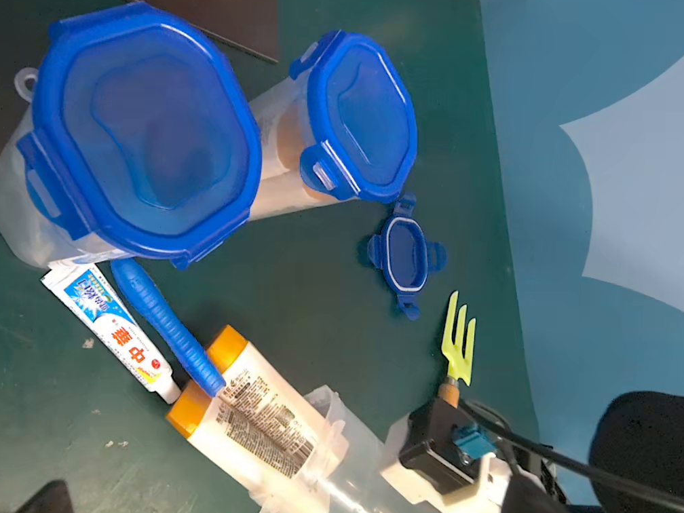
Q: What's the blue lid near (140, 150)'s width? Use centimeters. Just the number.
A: 8
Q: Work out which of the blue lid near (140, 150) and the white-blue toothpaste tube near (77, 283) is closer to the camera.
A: blue lid
